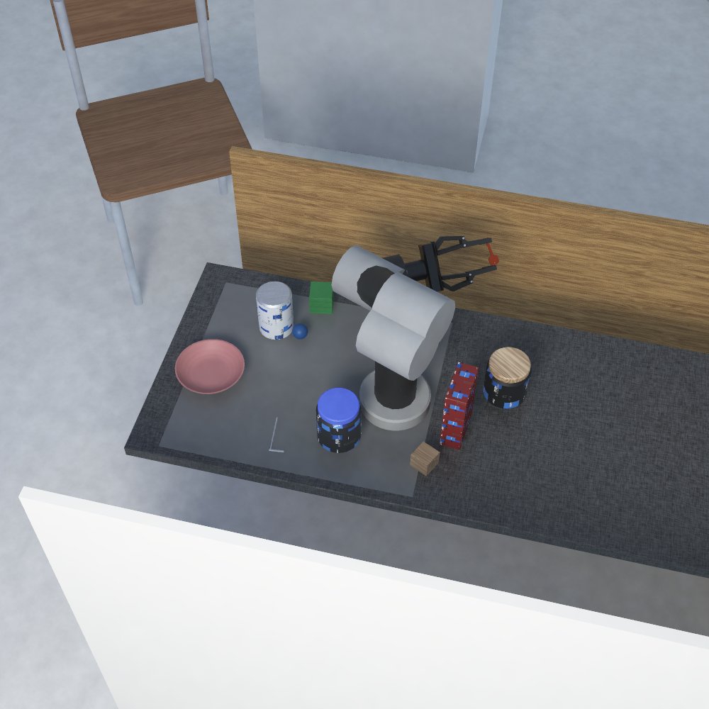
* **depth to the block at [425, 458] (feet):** 7
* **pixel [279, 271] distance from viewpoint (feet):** 9
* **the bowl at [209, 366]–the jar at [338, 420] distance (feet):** 1
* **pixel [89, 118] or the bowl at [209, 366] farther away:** pixel [89, 118]
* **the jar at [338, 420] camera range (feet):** 7
